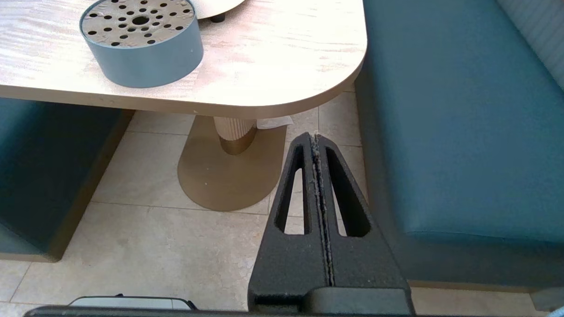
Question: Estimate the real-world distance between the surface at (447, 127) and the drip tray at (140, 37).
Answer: Roughly 67 cm.

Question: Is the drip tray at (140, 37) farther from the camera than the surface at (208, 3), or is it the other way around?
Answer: The surface at (208, 3).

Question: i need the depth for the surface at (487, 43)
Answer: Roughly 90 cm.

